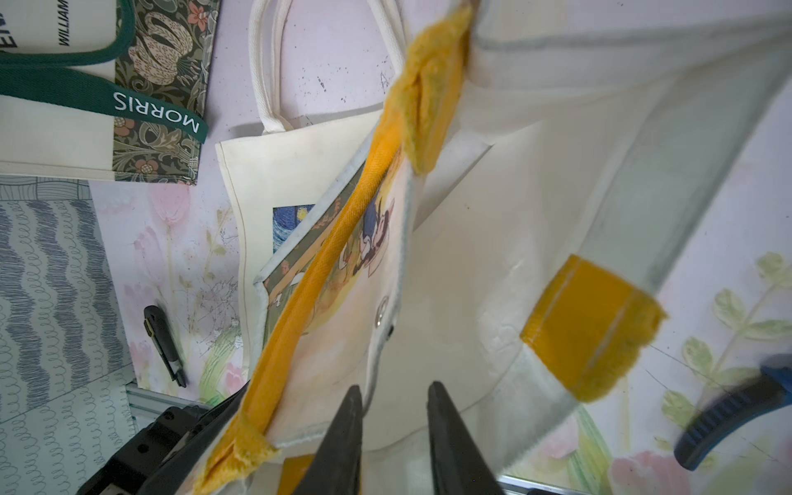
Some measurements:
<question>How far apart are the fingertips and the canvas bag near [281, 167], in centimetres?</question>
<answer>About 32.4 centimeters.</answer>
